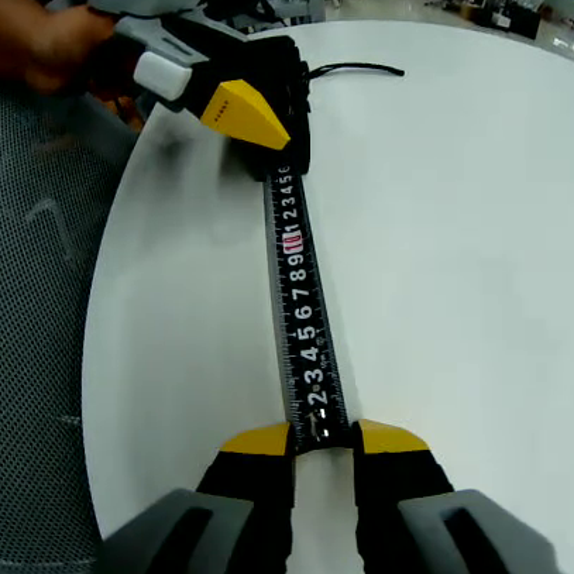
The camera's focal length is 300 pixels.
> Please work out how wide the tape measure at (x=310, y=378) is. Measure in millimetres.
Looks like 23 millimetres.
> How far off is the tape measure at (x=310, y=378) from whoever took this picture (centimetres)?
Around 12.2 centimetres.
